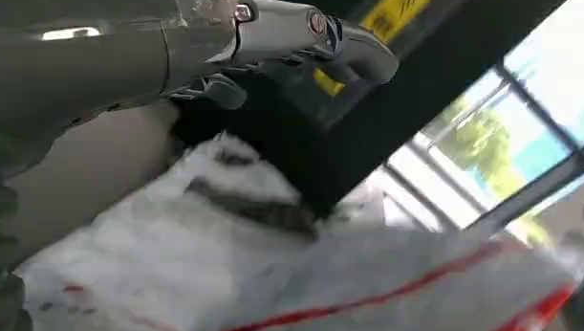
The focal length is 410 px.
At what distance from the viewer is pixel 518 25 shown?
22.7 cm

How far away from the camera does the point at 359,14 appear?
9.64 inches

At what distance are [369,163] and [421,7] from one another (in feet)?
0.33

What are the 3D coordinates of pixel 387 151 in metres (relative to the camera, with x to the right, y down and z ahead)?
(0.064, -0.009, 0.273)

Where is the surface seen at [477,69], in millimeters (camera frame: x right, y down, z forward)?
(109, -57, 240)

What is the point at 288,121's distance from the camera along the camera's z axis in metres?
0.28

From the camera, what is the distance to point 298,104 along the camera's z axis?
27.5 cm

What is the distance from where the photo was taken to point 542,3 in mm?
220

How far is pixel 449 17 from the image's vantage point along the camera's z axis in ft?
0.77

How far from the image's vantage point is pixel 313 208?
0.30 meters

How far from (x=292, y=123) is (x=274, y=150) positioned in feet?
0.08

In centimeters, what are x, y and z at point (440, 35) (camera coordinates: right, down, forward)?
(8.6, -7.6, 23.8)

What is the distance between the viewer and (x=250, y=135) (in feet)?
0.96

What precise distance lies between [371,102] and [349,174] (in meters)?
0.05

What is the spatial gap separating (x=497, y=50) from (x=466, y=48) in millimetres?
17

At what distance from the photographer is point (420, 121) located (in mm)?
261
